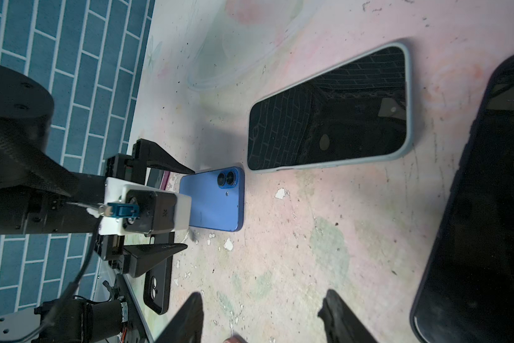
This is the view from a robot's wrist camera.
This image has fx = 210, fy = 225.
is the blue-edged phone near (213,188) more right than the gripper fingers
No.
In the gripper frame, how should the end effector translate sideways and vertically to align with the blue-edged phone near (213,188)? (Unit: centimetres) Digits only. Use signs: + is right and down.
[-5.5, 4.3]
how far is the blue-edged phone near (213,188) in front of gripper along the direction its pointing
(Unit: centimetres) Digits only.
17.7
